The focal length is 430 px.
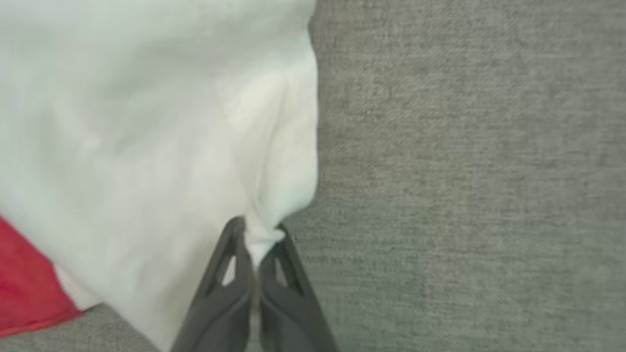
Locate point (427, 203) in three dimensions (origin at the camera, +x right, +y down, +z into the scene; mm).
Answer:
(28, 7, 113)

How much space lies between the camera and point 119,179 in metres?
0.098

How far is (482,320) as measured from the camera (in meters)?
0.112

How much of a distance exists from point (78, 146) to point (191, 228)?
0.033 m

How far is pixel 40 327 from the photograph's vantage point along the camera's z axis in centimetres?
11.5

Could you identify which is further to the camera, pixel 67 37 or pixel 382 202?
pixel 382 202

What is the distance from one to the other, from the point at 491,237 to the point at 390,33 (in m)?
0.056

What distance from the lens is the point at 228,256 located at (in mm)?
89

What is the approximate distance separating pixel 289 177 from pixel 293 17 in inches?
1.44

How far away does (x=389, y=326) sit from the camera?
0.113 metres

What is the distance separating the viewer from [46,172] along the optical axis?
0.093 m

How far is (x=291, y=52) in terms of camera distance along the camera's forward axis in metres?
0.104

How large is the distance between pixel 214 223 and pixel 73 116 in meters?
0.041

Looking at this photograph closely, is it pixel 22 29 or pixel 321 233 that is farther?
pixel 321 233

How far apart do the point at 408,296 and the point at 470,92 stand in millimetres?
53

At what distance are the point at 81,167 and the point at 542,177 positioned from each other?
110 millimetres

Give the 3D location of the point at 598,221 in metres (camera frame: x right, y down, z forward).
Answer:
(0.067, 0.011, 0.112)

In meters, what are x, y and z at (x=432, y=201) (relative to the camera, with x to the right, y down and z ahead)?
(0.029, 0.007, 0.113)

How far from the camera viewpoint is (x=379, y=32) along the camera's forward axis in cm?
11.4

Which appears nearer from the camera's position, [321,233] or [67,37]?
[67,37]

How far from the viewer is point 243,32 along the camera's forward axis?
9.6cm
